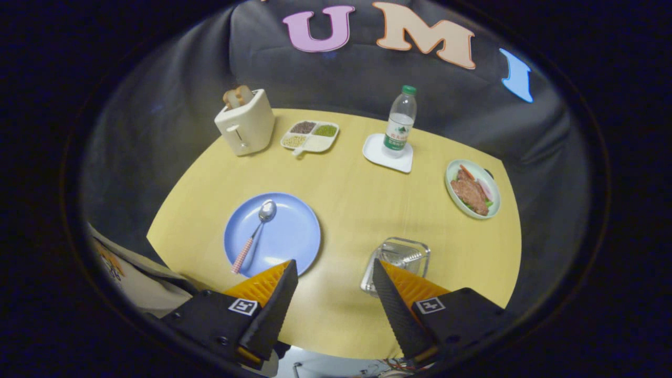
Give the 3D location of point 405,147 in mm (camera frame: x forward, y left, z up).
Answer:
(454, -190, 160)

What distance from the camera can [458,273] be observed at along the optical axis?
0.258m

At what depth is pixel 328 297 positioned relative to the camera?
26.1cm

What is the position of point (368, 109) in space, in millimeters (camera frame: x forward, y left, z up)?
(575, -111, 379)

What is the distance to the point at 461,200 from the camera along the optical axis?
32.2 centimetres

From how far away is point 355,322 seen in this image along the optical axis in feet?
0.749

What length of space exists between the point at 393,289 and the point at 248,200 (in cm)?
34.4

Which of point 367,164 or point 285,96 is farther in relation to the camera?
point 285,96

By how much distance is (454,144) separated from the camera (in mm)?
472

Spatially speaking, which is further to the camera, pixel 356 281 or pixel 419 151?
pixel 419 151

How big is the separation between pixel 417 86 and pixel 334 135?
354 millimetres

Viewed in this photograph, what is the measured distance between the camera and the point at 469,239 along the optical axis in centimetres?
29.5

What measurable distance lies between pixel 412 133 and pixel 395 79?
9.16 inches

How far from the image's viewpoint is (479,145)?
477mm

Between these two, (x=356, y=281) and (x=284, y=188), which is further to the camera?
(x=284, y=188)

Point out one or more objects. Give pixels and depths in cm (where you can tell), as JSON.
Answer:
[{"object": "blue plate", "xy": [293, 235], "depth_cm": 32.5}, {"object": "spoon", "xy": [255, 231], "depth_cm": 31.9}, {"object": "water bottle", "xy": [399, 123]}, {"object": "cream toaster", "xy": [246, 125], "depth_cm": 37.1}, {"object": "cloth bag", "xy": [130, 273]}, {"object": "wire cutlery holder", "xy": [402, 259]}]

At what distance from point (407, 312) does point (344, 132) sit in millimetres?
543

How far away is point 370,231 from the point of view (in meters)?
0.333
